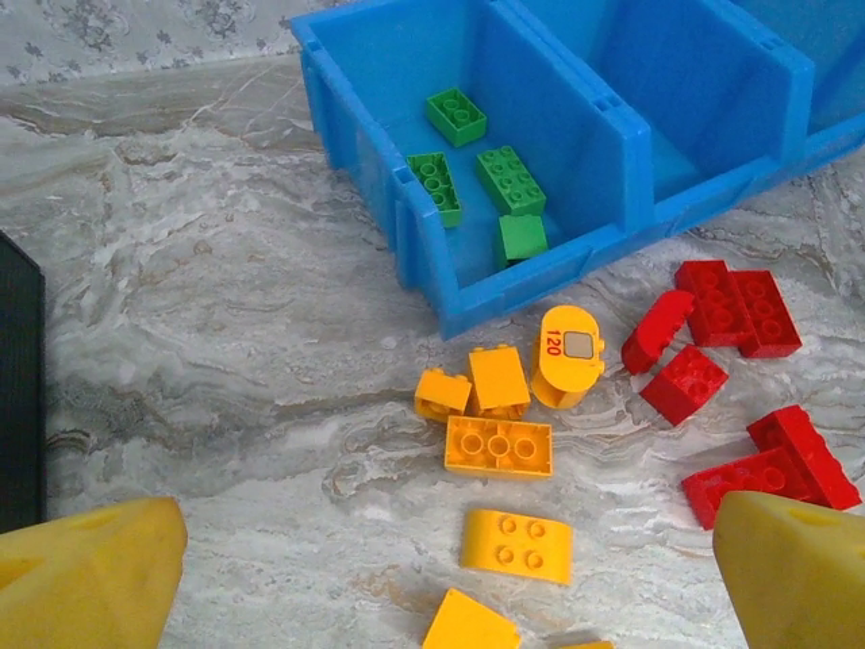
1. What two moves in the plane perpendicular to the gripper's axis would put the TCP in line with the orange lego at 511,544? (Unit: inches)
Shift 1.5 inches to the right and 6.5 inches down.
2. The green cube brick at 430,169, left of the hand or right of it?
I'm going with left.
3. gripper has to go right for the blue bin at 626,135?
yes
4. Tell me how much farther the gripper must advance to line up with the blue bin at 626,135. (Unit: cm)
Around 27.7 centimeters to go.
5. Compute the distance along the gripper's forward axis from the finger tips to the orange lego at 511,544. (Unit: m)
Looks like 0.145 meters.
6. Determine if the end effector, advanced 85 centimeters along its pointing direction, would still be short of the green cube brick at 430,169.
no
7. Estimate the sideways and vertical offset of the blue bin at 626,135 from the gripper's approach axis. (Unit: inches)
The in-plane displacement from the gripper axis to the blue bin at 626,135 amounts to 4.4 inches to the right and 1.5 inches up.
